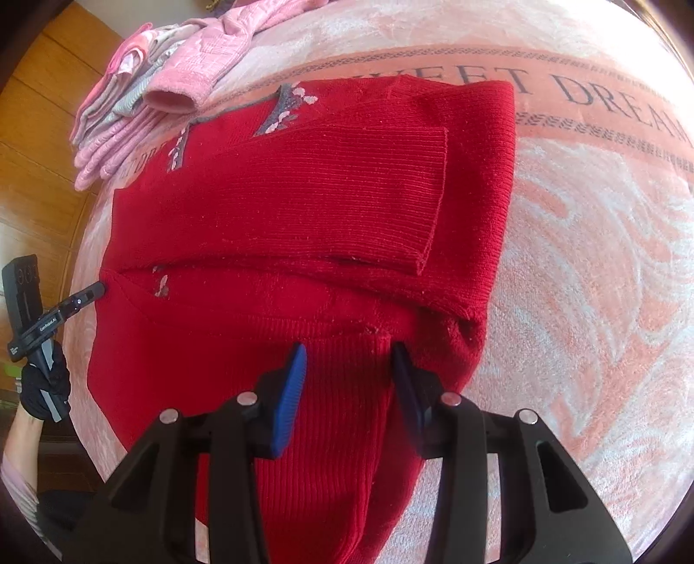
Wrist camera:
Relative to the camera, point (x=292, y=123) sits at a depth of 0.178 metres.
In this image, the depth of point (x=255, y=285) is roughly 0.152 metres.
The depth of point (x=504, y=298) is 0.108 metres.
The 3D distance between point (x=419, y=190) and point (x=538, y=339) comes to 0.093 metres.
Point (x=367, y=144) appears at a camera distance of 0.134 metres.
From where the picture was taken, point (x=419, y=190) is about 0.123 metres away.
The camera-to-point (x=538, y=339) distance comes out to 0.097 metres.
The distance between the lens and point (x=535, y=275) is 0.104 metres.
